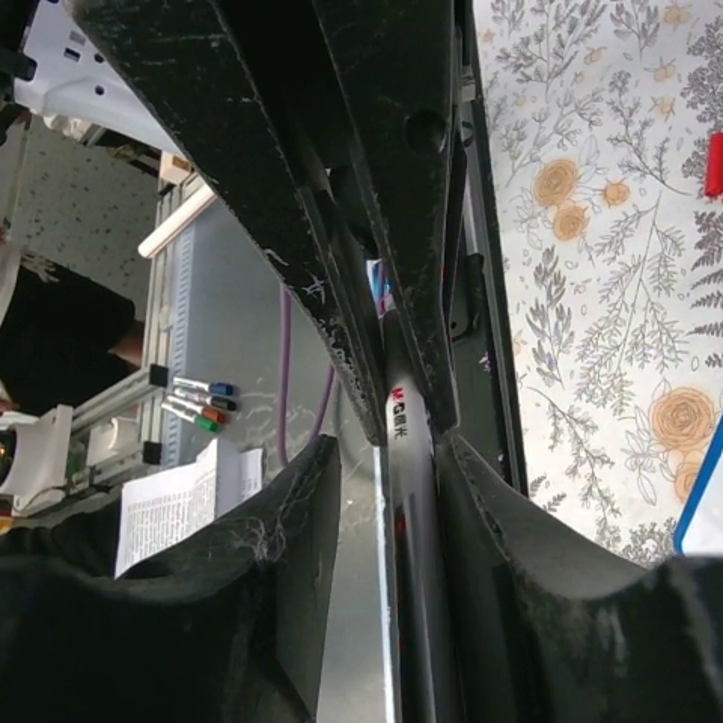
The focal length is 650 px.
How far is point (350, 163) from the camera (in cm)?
12.7
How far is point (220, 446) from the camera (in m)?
0.689
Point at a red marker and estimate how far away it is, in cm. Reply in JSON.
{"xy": [720, 164], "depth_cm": 41.4}
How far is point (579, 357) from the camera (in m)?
0.460
